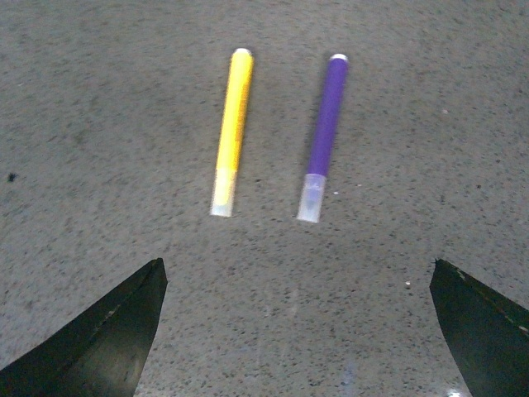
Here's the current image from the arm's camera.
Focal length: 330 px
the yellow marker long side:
5.1 inches.
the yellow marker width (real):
0.6 inches.
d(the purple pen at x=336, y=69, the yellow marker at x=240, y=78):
2.9 inches.
